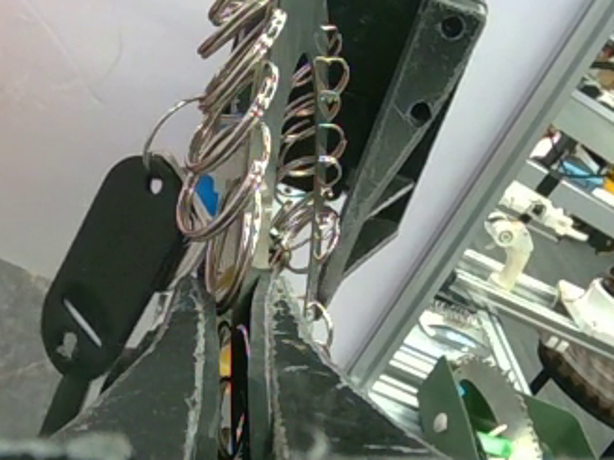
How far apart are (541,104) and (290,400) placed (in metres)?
0.793

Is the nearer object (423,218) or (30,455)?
(30,455)

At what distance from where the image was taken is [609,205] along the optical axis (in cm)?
97.5

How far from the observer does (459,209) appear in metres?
0.887

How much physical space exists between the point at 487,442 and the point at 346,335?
7.82 inches

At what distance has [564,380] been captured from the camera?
174.4 cm

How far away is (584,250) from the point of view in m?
1.482

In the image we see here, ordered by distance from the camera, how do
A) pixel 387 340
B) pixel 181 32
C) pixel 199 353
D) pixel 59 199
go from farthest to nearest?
pixel 387 340
pixel 59 199
pixel 181 32
pixel 199 353

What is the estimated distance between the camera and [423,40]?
290 millimetres

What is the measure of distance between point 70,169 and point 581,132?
0.591 metres

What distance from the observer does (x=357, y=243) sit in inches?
12.70

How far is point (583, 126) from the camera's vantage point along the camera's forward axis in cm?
97.3

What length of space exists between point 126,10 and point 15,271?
0.973ft

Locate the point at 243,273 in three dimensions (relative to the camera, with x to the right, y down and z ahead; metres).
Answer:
(-0.011, 0.007, 0.135)

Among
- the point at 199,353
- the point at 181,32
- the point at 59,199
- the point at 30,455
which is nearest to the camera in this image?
the point at 30,455

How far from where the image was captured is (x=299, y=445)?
0.253 ft

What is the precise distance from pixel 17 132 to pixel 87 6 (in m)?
0.156

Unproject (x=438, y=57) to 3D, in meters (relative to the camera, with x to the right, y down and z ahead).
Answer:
(0.046, -0.062, 0.291)

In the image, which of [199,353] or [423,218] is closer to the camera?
[199,353]

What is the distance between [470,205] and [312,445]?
822 mm

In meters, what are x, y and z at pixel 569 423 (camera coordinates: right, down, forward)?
(0.323, 0.239, 1.040)

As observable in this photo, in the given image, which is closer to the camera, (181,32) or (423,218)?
(181,32)

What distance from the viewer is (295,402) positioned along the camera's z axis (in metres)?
0.090
